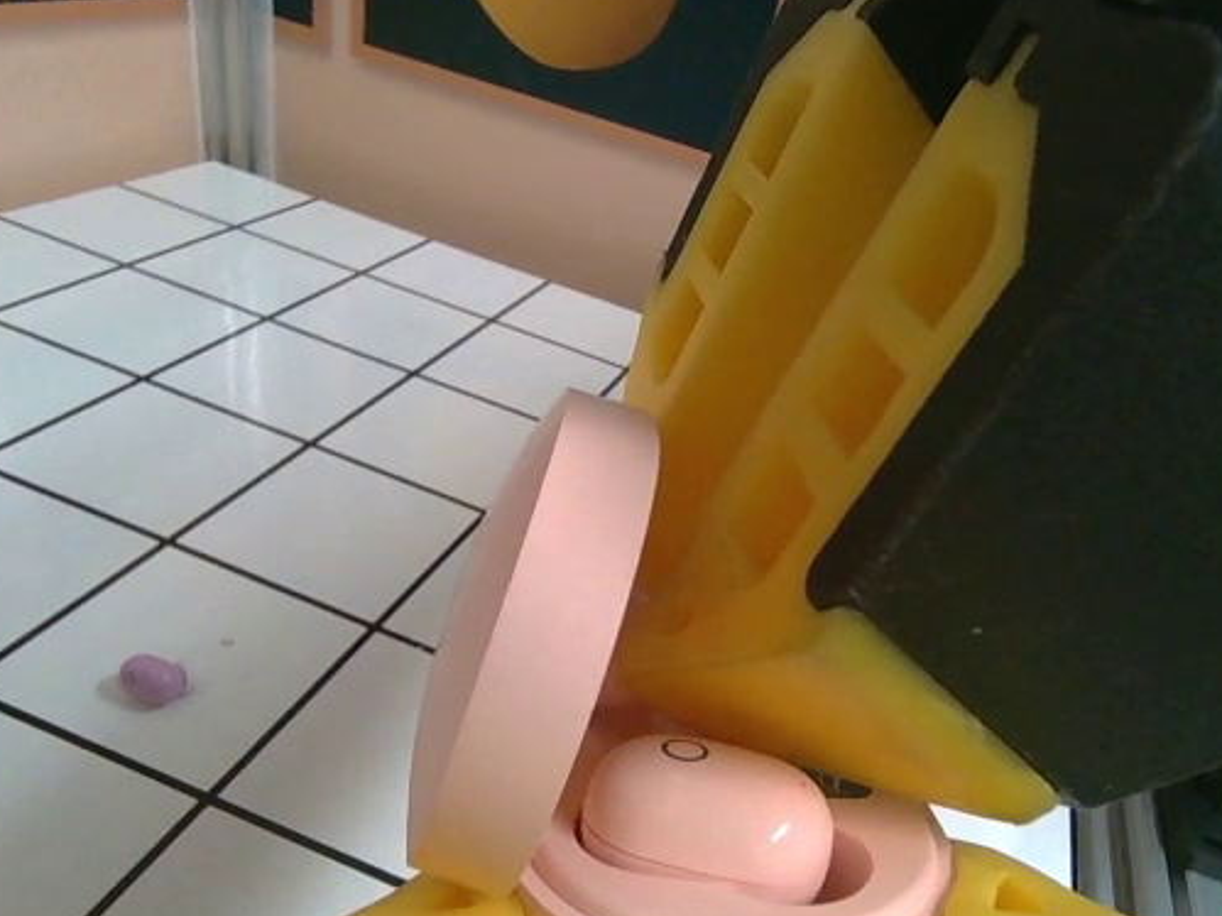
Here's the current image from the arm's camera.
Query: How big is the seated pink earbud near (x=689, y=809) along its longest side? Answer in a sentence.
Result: Lengthwise, the seated pink earbud near (x=689, y=809) comes in at around 0.8 inches.
